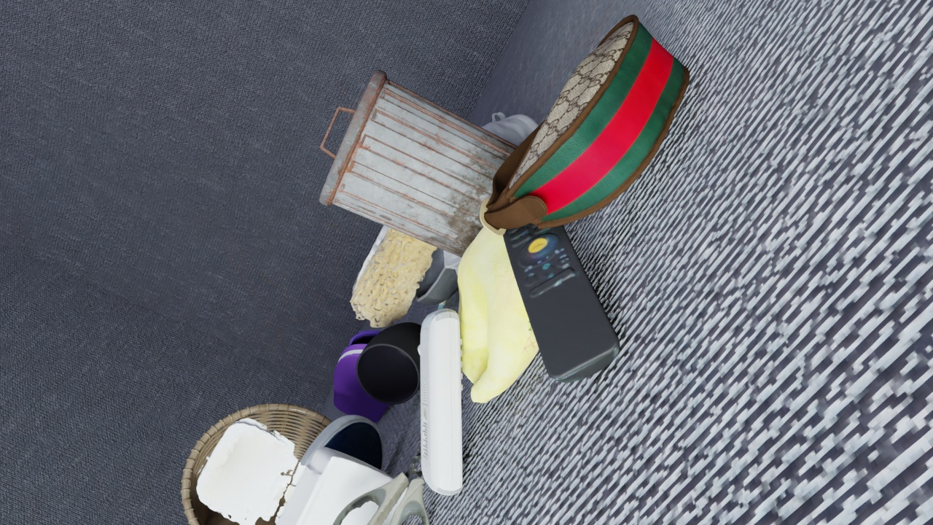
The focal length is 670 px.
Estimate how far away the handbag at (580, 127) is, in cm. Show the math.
Opposite edges: (648, 30), (495, 229)
Real size ≈ 16.7 cm
Size in the image = √((648 − 495)² + (229 − 30)²) = 251 px
Depth = focal length × real size / size in the image = 670 × 16.7 / 251 = 44.6 cm
